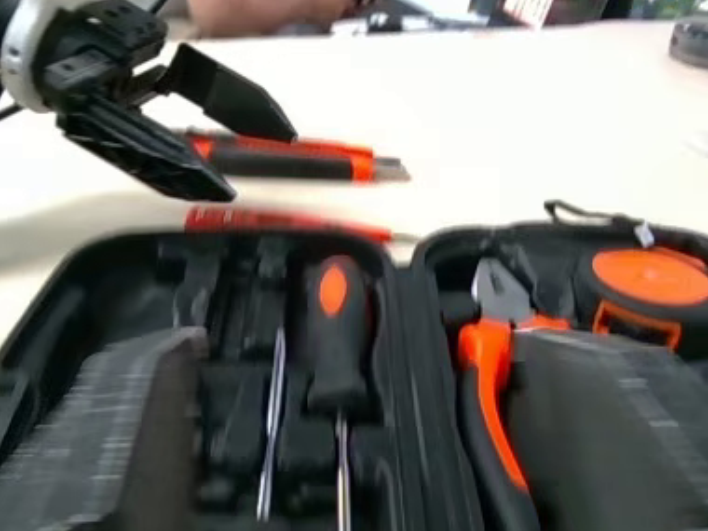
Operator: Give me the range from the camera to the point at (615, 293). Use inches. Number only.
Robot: 11.2
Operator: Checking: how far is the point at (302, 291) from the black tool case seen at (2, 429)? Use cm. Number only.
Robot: 12.9
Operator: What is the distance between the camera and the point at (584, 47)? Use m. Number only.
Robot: 0.698
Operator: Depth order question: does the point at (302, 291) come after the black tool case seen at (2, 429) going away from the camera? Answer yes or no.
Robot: yes
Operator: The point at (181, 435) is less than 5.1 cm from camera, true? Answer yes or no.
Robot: no
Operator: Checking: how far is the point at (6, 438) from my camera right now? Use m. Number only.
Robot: 0.218
